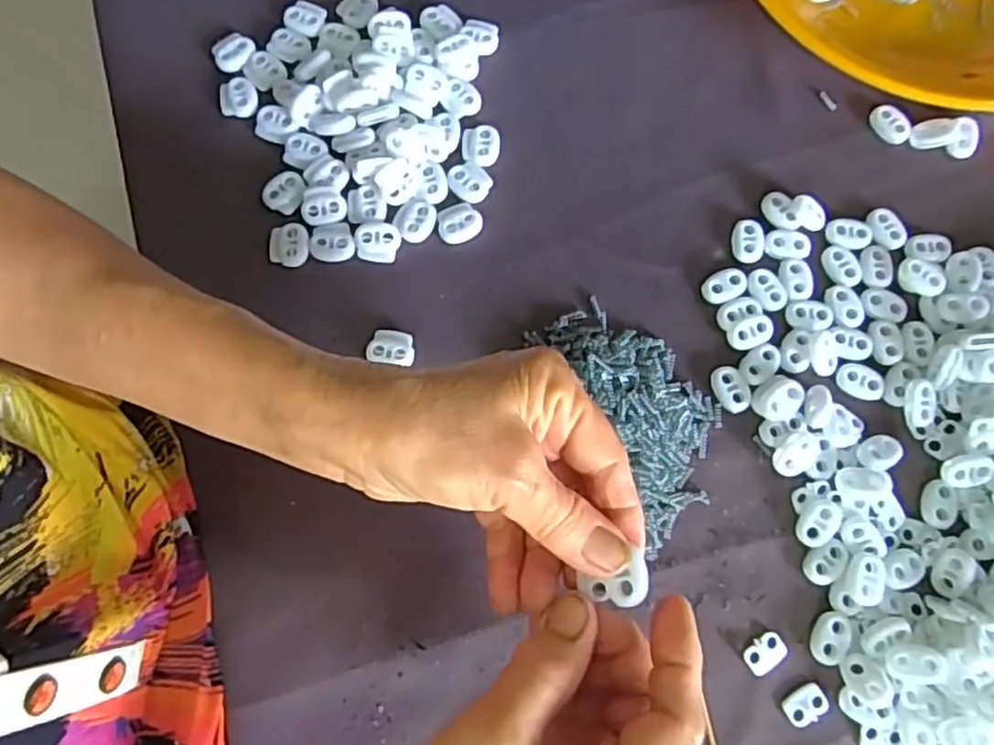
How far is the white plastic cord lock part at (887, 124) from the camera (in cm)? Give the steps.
Edge pixels: (873, 108), (906, 141)
True size ≈ 2.4 cm
Size in the image = √((906 − 873)² + (141 − 108)²) = 47 px
Focal length ≈ 710 px
Depth = focal length × true size / size in the image = 710 × 2.4 / 47 = 36.3 cm
